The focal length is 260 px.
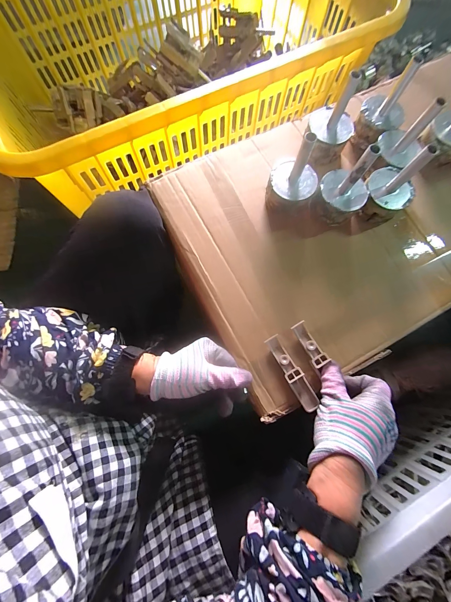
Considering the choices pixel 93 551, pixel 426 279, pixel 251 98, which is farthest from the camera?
pixel 251 98

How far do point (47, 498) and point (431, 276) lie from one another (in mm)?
491

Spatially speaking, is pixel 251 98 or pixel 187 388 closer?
pixel 187 388

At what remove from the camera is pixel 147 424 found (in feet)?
1.212

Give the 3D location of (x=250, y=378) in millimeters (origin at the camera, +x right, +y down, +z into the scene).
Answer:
(30, 94, 314)

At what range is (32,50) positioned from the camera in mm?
645

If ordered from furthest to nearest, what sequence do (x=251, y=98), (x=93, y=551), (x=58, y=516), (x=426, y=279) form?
(x=251, y=98) > (x=426, y=279) > (x=93, y=551) > (x=58, y=516)

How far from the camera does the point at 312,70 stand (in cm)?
50.0

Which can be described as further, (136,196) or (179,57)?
(179,57)

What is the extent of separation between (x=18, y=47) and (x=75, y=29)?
148mm

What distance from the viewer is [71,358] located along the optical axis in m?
0.286

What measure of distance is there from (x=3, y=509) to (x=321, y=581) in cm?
22.7

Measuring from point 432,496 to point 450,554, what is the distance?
21.1 centimetres

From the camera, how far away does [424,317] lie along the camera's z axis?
1.143 ft

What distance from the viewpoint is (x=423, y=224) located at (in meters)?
0.379

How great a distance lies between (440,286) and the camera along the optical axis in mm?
363

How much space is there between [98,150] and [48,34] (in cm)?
55.2

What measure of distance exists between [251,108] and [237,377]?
1.695ft

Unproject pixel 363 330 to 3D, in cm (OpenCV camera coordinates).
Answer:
(18.1, 3.8, 34.0)

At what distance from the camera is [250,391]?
0.324 m

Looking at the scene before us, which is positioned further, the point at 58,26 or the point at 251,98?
the point at 58,26

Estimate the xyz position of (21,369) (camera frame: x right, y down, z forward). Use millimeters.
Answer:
(-216, 73, 274)

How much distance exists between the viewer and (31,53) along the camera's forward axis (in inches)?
25.59
